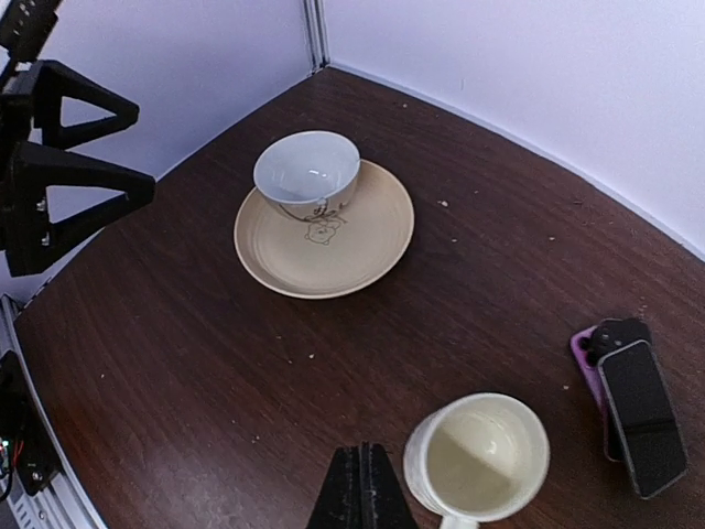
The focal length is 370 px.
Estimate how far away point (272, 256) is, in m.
0.407
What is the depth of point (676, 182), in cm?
36.8
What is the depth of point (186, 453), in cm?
29.7
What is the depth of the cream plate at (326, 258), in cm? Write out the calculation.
Real size: about 19.2 cm
Opposite edges: (240, 257), (413, 212)
Size in the image = sqrt((413 - 240)^2 + (257 - 212)^2) = 179 px
Distance from the camera = focal length * real size / size in the image = 370 * 19.2 / 179 = 39.7 cm
